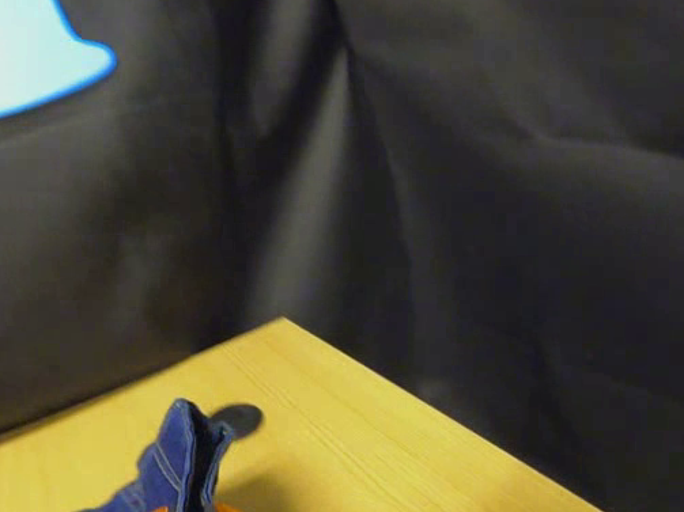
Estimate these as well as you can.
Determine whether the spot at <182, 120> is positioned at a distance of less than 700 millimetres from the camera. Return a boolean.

true

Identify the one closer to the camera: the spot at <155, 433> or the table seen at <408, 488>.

the table seen at <408, 488>

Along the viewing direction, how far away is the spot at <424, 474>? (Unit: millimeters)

290 millimetres

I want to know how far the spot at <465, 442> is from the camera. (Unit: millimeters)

324 millimetres

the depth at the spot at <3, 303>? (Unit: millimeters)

324 millimetres

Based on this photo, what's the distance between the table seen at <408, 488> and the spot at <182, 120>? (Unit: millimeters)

472 millimetres

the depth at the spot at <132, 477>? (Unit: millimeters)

283 millimetres

